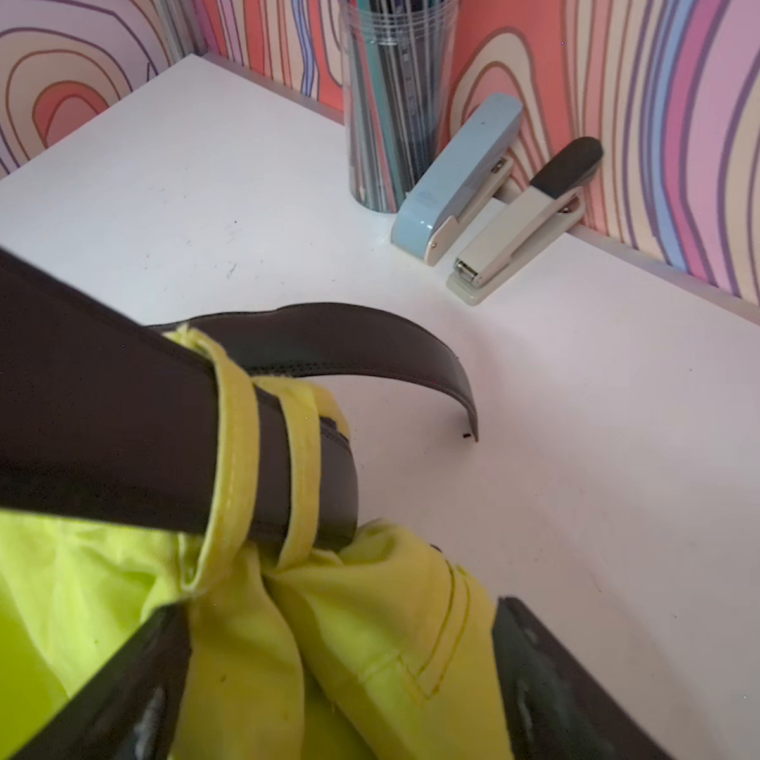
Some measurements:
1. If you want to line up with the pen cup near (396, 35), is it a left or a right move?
right
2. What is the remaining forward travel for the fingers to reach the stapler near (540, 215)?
0.298 metres
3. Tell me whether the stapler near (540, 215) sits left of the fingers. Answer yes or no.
no
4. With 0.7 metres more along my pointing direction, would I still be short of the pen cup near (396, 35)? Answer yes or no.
no
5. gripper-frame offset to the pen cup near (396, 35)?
right by 0.032 metres; up by 0.154 metres; forward by 0.293 metres
